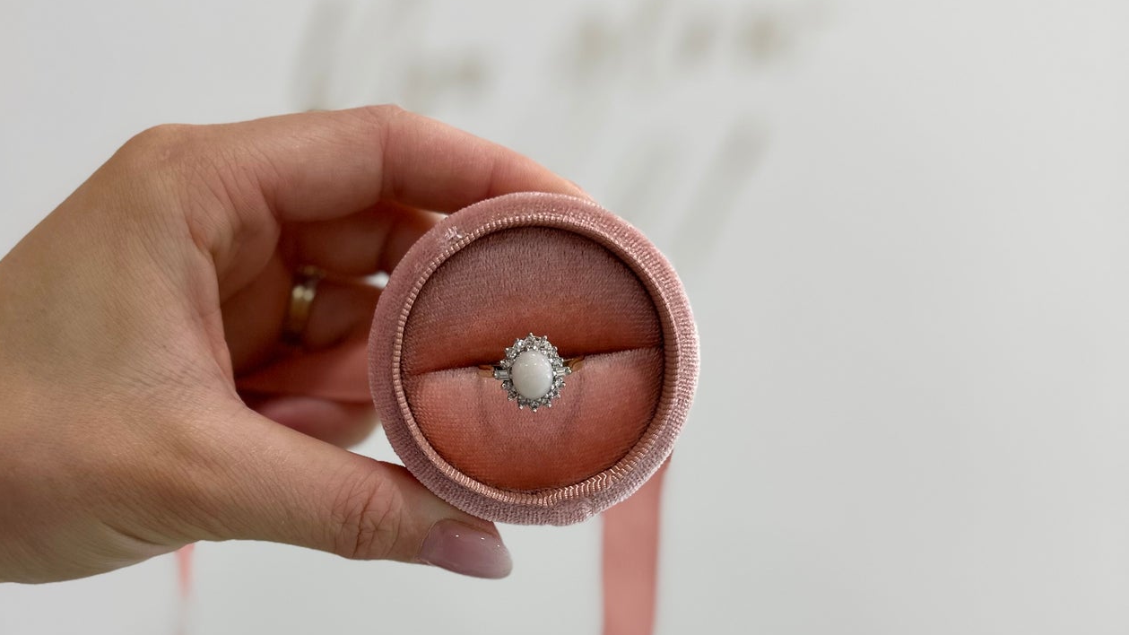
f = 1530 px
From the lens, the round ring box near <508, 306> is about 0.248 meters away.
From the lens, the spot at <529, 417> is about 0.248 meters away.
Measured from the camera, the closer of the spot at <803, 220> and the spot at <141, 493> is the spot at <141, 493>.
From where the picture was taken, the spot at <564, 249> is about 0.247 meters away.
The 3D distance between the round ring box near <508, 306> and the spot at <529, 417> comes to 0.018 meters.
